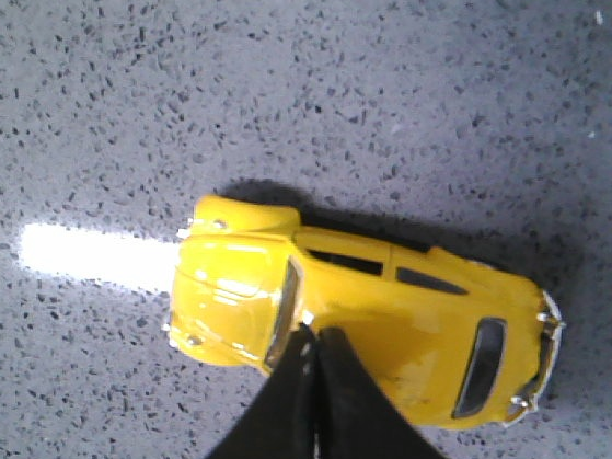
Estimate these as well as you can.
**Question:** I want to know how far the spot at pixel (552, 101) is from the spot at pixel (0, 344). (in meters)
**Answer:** 0.186 m

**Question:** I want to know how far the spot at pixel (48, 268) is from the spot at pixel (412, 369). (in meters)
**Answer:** 0.119 m

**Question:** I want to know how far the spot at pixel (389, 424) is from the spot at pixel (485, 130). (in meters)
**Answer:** 0.101 m

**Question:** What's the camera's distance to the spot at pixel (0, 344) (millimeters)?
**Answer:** 179 mm

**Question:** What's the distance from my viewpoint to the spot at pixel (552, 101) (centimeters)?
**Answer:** 14.9 cm

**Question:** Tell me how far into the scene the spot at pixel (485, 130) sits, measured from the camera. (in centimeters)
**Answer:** 15.2 cm

